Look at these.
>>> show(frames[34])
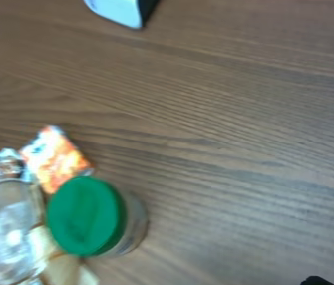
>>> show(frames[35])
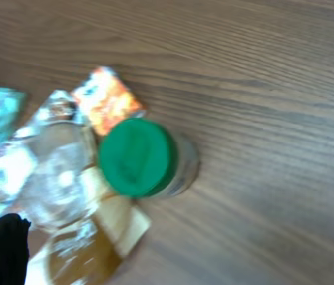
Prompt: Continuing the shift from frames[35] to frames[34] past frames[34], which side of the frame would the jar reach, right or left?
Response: left

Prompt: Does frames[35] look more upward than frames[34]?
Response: no

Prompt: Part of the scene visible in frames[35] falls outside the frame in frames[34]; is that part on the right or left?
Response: left

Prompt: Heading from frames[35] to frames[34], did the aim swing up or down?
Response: up

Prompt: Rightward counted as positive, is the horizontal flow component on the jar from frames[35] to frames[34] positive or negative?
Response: negative

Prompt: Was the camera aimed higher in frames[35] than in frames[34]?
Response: no

